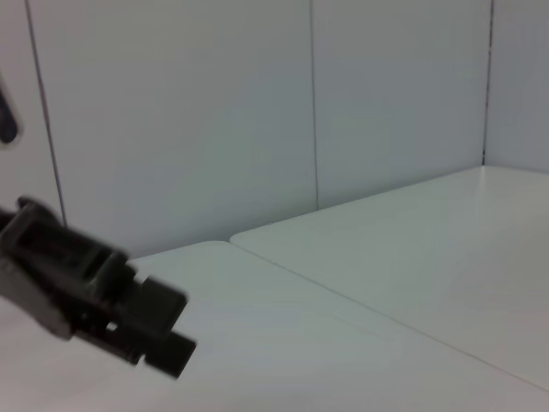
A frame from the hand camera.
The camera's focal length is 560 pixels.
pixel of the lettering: Can't see any lettering.
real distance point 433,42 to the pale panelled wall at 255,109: 37.0 cm.
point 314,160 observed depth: 90.0 cm.
